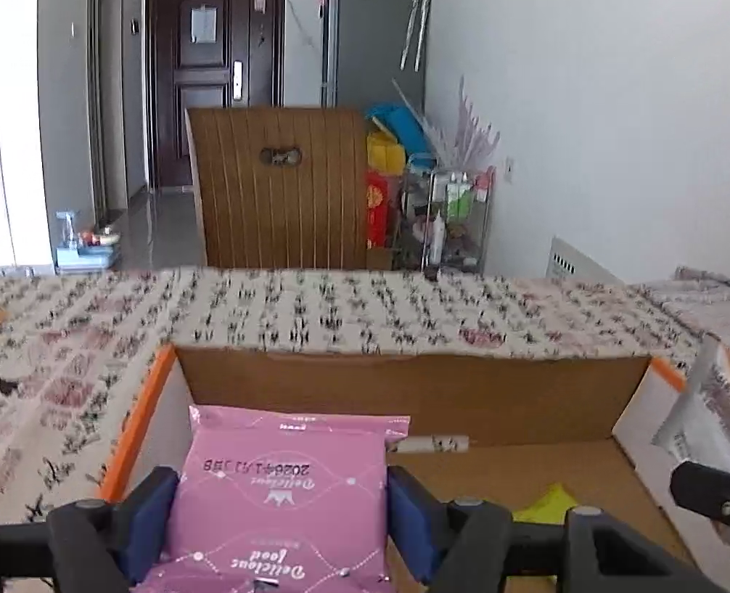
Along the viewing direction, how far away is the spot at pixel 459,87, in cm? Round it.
About 236 cm.
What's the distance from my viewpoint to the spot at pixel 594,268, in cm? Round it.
About 135 cm.
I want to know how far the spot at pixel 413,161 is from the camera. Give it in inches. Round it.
About 97 in.
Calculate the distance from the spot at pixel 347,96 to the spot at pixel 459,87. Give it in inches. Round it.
About 29 in.
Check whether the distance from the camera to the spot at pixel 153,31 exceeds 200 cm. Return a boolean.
True
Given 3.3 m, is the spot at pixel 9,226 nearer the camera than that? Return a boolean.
True
